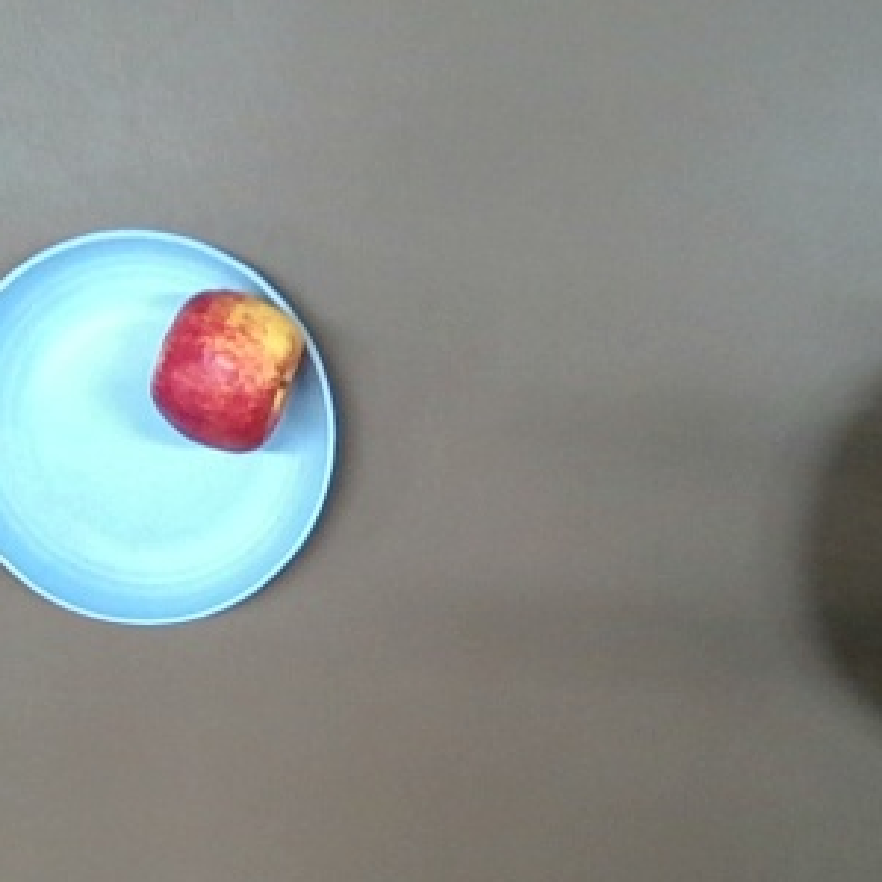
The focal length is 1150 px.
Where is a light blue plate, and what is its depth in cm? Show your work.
Location: (140, 526)
Edges: (140, 231), (140, 623)
Size in the image = 623 − 231 = 392 px
Actual size ≈ 20.0 cm
Depth = focal length × actual size ÷ size in the image = 1150 × 20.0 ÷ 392 = 58.7 cm
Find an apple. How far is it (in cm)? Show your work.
Location: (231, 343)
Edges: (201, 443), (250, 295)
Size in the image = √((250 − 201)² + (443 − 295)²) = 156 px
Actual size ≈ 7.2 cm
Depth = focal length × actual size ÷ size in the image = 1150 × 7.2 ÷ 156 = 53.1 cm
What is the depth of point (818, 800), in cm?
63.4
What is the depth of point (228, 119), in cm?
55.8
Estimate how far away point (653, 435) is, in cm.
58.6
